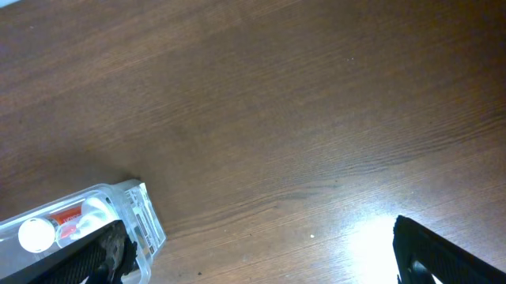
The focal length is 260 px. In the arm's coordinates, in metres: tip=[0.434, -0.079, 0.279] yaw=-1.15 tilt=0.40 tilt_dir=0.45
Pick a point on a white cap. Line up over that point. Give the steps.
White cap: pixel (35, 233)
Going straight down, the gripper lands at: (254, 158)
Gap right in the picture ≈ -0.214 m
Gap up in the picture ≈ -0.062 m
Picture right, in the arm's axes = (cos(yaw), sin(yaw)) = (cos(-1.15), sin(-1.15)) = (0.408, -0.913)
Picture up, in the arm's axes = (-sin(yaw), cos(yaw)) = (0.913, 0.408)
Move = gap right * picture right + gap up * picture up = -0.214 * (0.408, -0.913) + (-0.062) * (0.913, 0.408) = (-0.144, 0.170) m
New position = tip + move = (0.434, -0.079) + (-0.144, 0.170) = (0.290, 0.091) m
Distance to move = sqrt((-0.144)^2 + 0.170^2) = 0.223 m
Lined up before the move (within 0.02 m)? 0.223 >= 0.02, so no
